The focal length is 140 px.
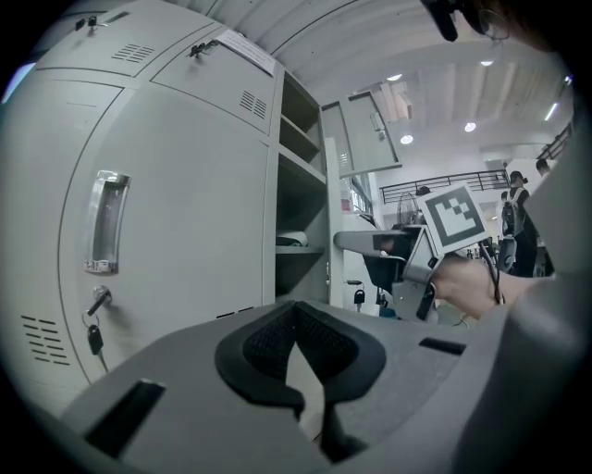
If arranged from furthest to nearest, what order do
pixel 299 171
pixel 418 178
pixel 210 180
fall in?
pixel 418 178 > pixel 299 171 > pixel 210 180

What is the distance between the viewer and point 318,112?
0.534 meters

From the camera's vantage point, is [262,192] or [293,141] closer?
[262,192]

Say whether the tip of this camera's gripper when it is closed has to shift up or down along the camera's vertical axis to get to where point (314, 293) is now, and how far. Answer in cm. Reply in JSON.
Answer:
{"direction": "down", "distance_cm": 18.3}

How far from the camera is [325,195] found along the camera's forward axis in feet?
1.742

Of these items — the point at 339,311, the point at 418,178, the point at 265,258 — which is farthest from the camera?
the point at 418,178

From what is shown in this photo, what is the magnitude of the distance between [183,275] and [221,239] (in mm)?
72

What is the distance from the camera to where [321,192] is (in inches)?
21.14

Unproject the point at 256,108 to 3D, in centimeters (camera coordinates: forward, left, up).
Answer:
(25.1, 8.4, 29.0)

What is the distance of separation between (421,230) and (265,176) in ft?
0.860

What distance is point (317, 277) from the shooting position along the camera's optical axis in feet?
1.727

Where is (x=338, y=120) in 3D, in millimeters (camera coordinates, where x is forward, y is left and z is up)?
(488, -193, 491)

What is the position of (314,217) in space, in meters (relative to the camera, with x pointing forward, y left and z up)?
(0.561, -0.084, 0.072)

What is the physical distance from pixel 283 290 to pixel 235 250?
492 mm

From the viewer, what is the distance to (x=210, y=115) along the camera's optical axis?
176 mm

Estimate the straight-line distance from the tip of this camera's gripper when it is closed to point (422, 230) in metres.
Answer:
0.134

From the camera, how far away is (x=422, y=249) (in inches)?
4.32

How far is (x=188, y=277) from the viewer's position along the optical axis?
0.498 ft

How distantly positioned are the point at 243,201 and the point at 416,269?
9.96 inches

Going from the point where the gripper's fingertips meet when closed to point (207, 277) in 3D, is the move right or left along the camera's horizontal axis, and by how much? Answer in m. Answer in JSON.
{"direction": "left", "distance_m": 0.126}

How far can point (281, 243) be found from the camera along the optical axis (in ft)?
1.641

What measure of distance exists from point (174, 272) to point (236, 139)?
238mm

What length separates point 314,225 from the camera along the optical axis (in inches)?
21.90

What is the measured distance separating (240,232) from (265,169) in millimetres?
138

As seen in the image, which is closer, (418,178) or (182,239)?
(182,239)

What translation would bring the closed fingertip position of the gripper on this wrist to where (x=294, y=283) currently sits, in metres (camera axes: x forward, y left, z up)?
(0.486, 0.002, -0.163)

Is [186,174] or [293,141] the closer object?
[186,174]
